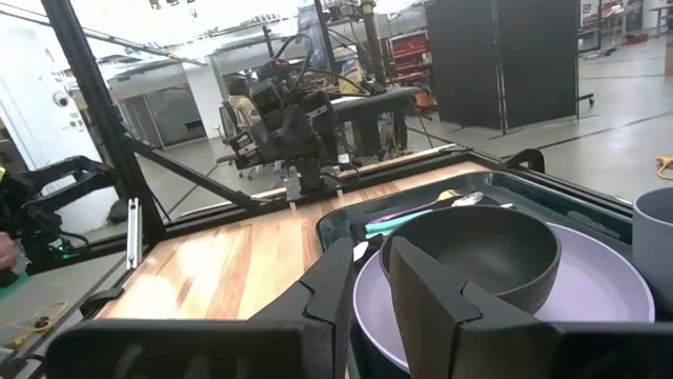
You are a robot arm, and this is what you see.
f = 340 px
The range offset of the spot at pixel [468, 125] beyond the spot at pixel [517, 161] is three hundred sixty-eight centimetres.
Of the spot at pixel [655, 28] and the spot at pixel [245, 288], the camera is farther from the spot at pixel [655, 28].
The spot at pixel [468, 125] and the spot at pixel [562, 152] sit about one hundred thirty-six centimetres from each other.
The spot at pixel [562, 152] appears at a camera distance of three hundred twelve centimetres.
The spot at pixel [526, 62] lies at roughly three hundred sixty-nine centimetres from the camera.
